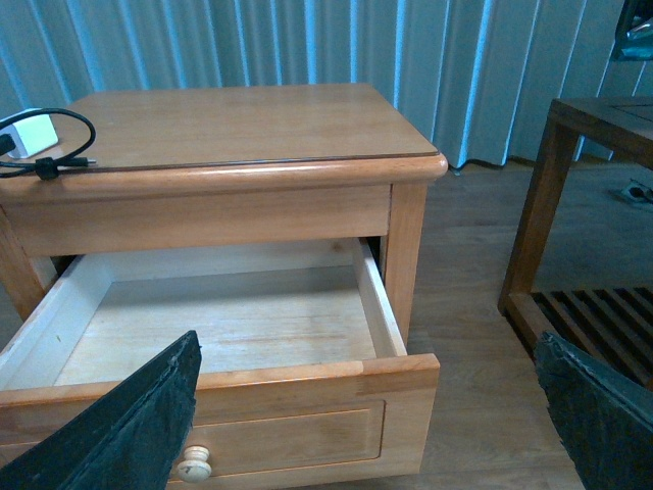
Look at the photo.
> How far in the gripper's pointing direction does the drawer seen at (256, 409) lie beyond the fingertips? Reply in plain English.
The along-axis distance from the fingertips to the drawer works out to 12.0 cm.
> Compute the depth of the charger in camera coordinates. Reply in plain English.
The range from the camera to the charger is 38.8 cm.
> Which way should you move, and how far in each direction, so you point directly at the drawer? Reply in plain English.
To line the gripper up with the drawer, it should move 6.0 cm left and 17.8 cm down.
> how much do we shift the wrist sideways to center the fingers on the charger
Reply in plain English.
The TCP must translate sideways to align with the charger, by 29.5 cm left.
